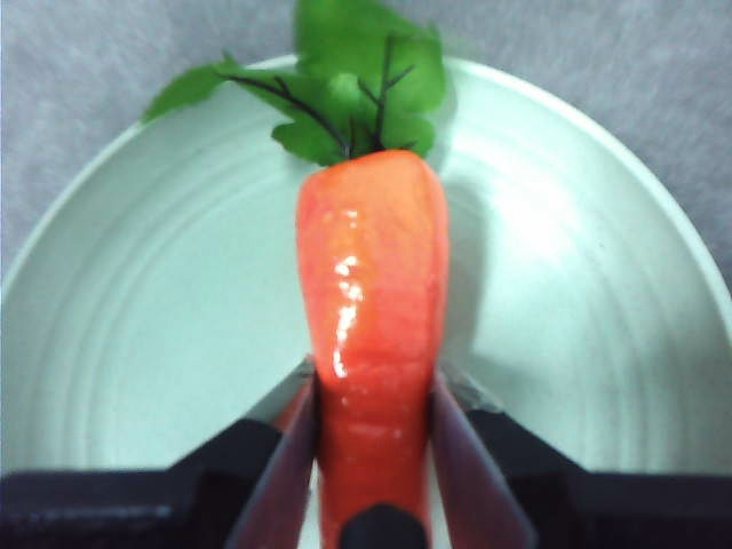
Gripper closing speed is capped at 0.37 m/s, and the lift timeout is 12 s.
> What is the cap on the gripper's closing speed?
0.37 m/s
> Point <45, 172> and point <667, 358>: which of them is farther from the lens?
point <45, 172>
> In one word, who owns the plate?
Unknown
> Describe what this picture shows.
A gripper's fingers are around a shiny orange toy carrot with green leaves, above a pale green plate on a grey surface.
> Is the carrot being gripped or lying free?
The carrot is between the gripper's fingers.
